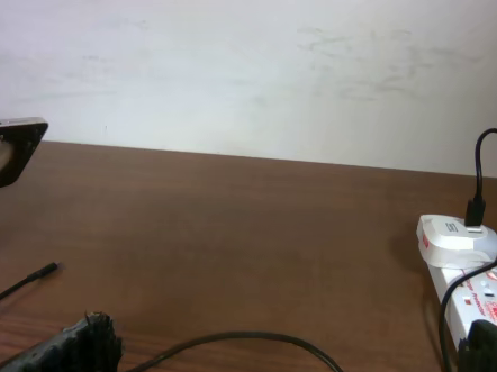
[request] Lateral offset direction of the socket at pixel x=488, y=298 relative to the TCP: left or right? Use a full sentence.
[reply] Aligning the TCP with the socket at pixel x=488, y=298 requires a shift to the right.
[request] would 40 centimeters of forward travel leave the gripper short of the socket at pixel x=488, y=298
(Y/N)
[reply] N
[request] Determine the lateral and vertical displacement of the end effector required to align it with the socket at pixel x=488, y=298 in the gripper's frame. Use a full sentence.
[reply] Aligning the claw with the socket at pixel x=488, y=298 in the gripper's frame takes 17.0 centimeters to the right and 14.0 centimeters down.
